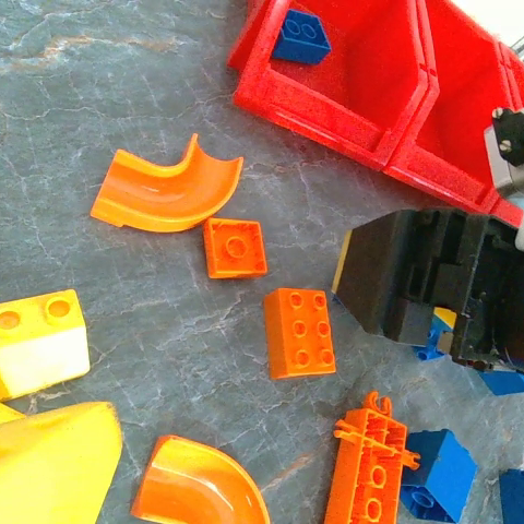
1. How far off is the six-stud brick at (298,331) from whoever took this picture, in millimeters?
Depth: 234 mm.
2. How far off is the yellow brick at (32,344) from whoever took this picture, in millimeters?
Depth: 155 mm.
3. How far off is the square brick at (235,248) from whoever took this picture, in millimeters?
Depth: 243 mm.
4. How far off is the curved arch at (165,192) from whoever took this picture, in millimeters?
Depth: 225 mm.
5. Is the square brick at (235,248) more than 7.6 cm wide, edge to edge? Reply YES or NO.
NO.
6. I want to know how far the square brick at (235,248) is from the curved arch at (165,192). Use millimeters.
Around 48 mm, point to point.
